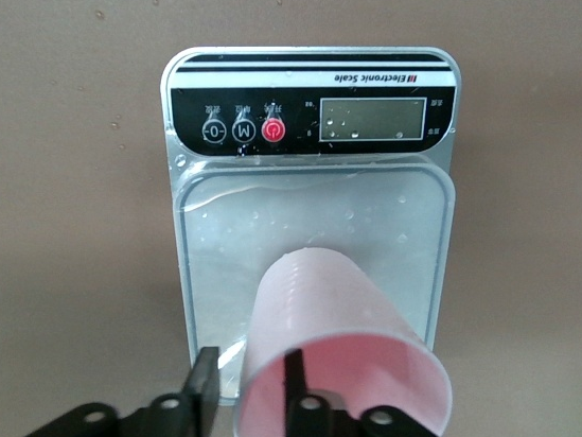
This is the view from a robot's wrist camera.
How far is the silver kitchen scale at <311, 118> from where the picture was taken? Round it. 21 cm
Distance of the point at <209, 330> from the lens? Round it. 23 cm
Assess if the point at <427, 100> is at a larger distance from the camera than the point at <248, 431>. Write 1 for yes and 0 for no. 1
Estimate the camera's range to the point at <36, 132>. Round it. 21 cm
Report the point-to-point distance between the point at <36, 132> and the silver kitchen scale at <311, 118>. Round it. 14 cm
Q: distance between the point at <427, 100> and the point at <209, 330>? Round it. 17 cm
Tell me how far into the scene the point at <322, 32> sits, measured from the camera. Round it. 21 cm
